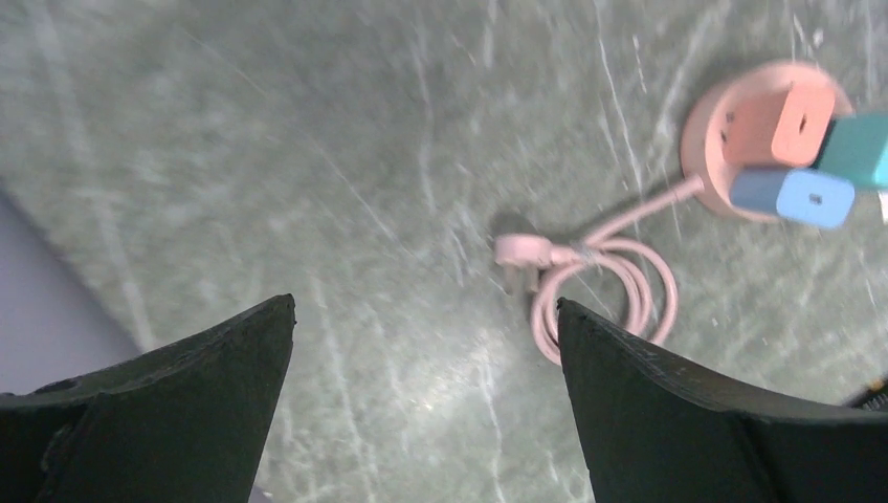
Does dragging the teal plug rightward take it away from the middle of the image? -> yes
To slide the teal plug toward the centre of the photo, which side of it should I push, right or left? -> right
